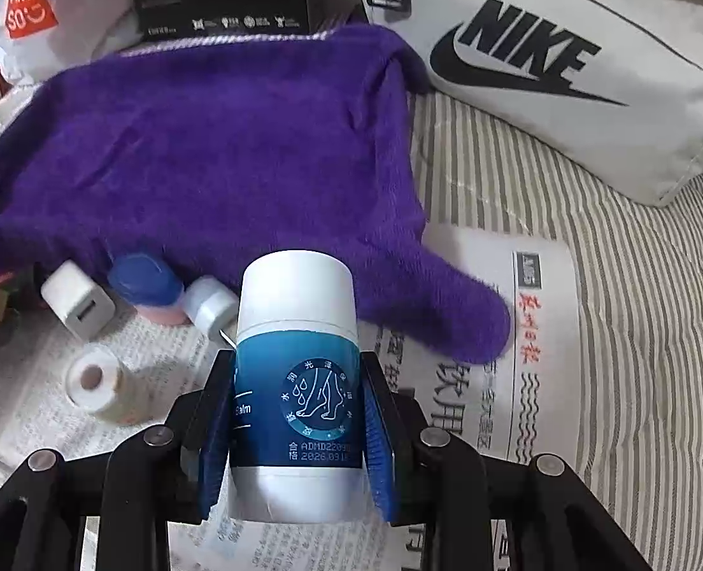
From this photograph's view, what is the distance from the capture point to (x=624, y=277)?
0.649 feet

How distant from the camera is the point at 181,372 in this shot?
0.166 meters

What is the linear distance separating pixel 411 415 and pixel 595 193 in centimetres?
23.8

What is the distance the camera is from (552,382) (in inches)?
6.26

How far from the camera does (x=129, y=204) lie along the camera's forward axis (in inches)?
8.39

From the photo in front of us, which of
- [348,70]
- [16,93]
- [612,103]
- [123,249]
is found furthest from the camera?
[16,93]

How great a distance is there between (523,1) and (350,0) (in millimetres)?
272

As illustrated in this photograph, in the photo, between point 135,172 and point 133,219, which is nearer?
point 133,219

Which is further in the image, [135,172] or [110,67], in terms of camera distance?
[110,67]

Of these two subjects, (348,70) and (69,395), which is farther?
(348,70)

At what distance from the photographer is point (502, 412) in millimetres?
156

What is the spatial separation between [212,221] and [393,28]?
204 millimetres

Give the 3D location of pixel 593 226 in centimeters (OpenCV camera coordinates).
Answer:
(15.8, -3.5, 21.7)

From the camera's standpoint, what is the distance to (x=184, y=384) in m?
0.163

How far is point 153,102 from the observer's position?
0.275 m

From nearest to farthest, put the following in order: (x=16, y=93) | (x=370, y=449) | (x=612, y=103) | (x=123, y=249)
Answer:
(x=370, y=449) → (x=123, y=249) → (x=612, y=103) → (x=16, y=93)

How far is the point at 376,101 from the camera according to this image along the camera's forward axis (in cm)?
24.6

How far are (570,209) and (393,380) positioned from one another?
0.165 metres

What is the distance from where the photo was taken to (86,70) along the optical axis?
27.0 centimetres

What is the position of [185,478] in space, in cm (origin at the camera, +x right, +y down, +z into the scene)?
(-3.0, 3.8, 6.4)

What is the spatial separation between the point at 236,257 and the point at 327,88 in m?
0.177

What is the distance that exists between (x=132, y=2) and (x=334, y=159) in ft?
1.201

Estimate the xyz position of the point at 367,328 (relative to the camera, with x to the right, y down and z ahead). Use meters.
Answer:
(0.008, 0.020, 0.179)
